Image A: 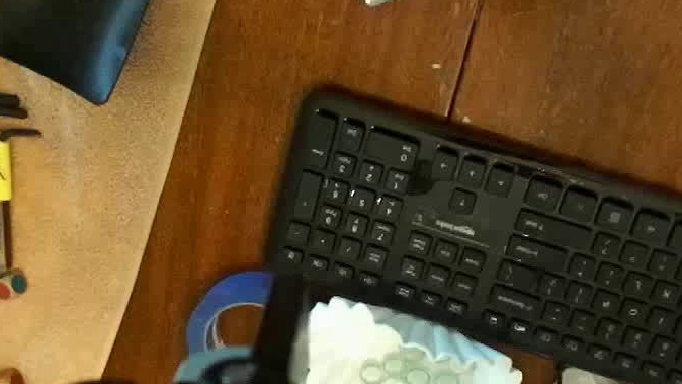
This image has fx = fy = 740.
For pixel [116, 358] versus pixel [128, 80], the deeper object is pixel [116, 358].
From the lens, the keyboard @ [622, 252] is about 47.8 cm away.
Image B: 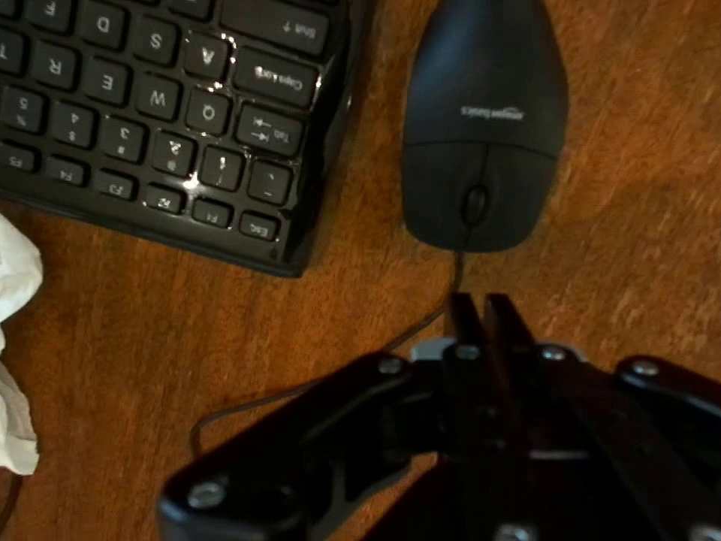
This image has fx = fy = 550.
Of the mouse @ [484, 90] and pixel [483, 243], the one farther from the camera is pixel [483, 243].
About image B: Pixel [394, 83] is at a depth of 22.2 cm.
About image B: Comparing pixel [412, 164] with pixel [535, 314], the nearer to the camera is pixel [412, 164].
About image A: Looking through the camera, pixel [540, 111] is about 47.6 cm away.
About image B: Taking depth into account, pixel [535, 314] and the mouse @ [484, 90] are 11.0 cm apart.
